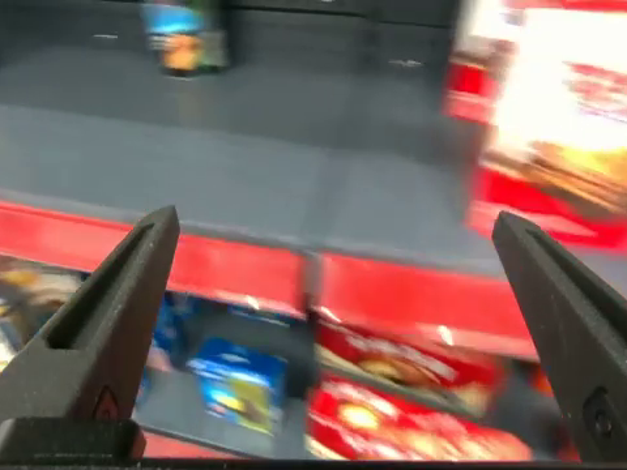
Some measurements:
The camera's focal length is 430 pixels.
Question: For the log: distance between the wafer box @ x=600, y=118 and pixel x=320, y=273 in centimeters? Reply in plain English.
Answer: Estimated: 18.9 centimetres.

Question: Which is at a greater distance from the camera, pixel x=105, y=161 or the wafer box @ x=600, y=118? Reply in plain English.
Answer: Pixel x=105, y=161 sits farther back.

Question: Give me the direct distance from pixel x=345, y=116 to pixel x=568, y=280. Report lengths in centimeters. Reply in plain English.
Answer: Around 32.2 centimetres.

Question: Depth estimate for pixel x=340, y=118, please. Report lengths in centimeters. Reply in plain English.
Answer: It's about 39.3 centimetres away.

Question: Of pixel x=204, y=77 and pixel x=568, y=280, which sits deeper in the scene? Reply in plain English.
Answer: I'd go with pixel x=204, y=77.

